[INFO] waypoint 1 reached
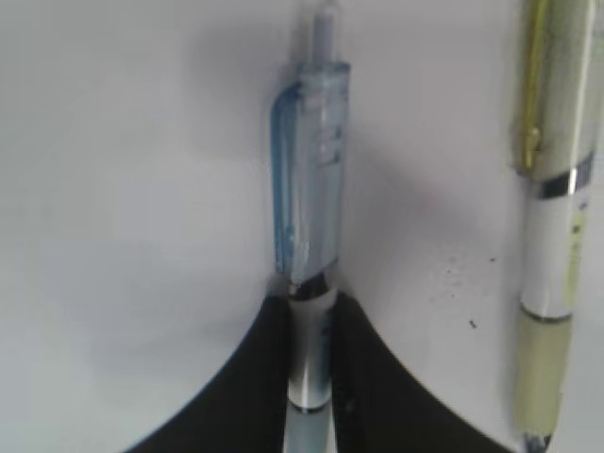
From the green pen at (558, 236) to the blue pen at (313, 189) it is 55 millimetres.
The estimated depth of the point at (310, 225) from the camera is 107 millimetres.
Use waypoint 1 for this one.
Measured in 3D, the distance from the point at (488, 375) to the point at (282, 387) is 65 millimetres.
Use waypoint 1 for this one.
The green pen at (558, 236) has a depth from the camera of 104 millimetres.
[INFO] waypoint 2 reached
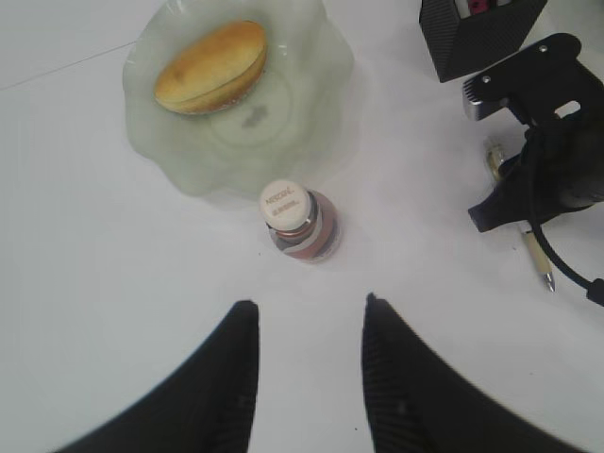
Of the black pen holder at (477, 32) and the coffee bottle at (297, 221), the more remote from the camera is the black pen holder.
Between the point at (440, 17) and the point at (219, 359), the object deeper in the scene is the point at (440, 17).
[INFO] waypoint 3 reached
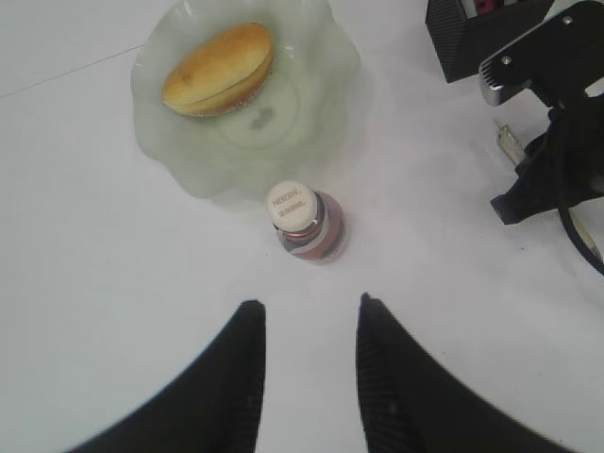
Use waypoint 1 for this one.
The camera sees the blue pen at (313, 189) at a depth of 104 millimetres.
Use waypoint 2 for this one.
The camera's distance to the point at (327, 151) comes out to 462 millimetres.
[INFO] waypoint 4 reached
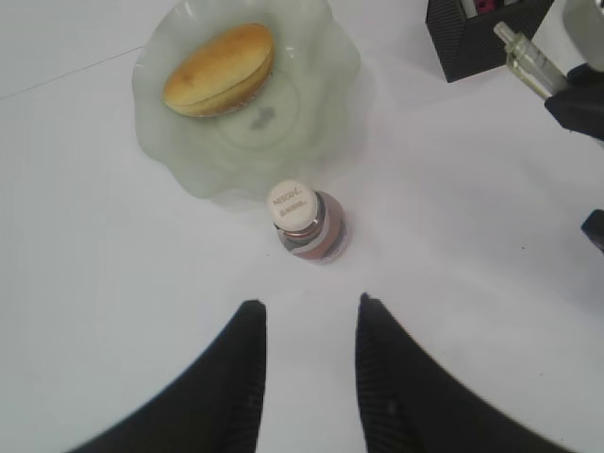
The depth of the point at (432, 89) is 458 millimetres.
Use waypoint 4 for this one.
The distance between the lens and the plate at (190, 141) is 468 millimetres.
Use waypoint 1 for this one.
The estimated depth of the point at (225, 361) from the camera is 124 millimetres.
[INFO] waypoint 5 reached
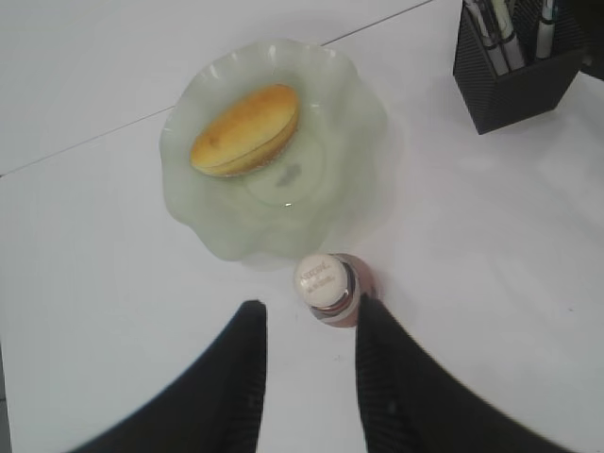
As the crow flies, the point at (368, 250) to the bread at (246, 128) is 161 millimetres.
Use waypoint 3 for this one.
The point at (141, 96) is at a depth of 450 millimetres.
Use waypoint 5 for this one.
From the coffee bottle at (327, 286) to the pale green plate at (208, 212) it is 206 millimetres.
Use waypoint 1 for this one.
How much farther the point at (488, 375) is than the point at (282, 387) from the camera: 32 millimetres.
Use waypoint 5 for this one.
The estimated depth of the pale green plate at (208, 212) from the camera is 447 millimetres.
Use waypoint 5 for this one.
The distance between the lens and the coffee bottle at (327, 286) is 275 millimetres.
